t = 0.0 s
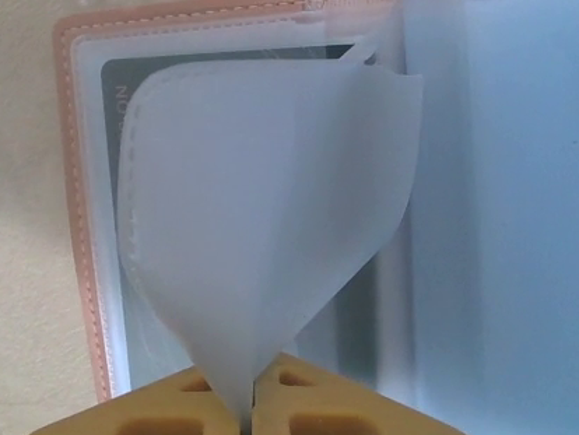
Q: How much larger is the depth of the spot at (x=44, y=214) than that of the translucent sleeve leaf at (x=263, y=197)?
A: 59 mm
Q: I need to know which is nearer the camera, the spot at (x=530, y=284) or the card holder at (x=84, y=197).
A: the spot at (x=530, y=284)
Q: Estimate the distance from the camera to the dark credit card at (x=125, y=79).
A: 118 mm
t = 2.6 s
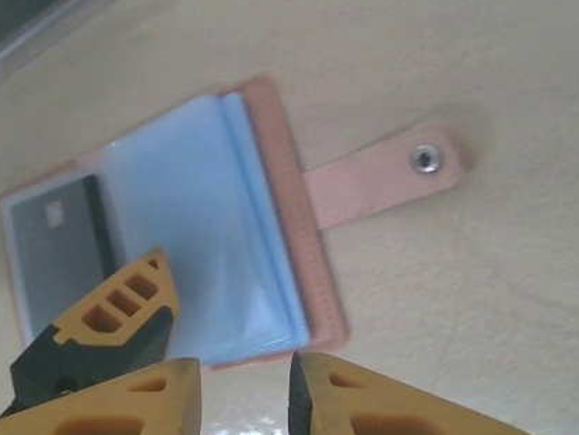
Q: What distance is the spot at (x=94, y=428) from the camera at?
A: 72 mm
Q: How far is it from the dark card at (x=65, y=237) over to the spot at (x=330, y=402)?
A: 205 mm
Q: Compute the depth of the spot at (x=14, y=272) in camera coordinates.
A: 265 mm
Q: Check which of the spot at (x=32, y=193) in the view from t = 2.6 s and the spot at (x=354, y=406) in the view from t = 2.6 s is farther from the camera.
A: the spot at (x=32, y=193) in the view from t = 2.6 s
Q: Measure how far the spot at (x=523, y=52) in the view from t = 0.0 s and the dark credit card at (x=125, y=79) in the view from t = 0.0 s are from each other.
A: 79 mm
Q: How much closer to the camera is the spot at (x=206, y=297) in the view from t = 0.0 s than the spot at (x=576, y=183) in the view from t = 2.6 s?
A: 93 mm
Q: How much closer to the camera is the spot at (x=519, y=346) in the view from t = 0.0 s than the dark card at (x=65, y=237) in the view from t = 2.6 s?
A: 144 mm
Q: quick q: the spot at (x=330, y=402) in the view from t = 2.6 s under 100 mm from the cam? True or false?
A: true
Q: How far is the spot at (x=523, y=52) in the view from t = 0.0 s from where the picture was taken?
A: 93 mm
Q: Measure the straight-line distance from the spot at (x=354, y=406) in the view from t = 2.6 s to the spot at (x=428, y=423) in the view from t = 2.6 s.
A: 9 mm
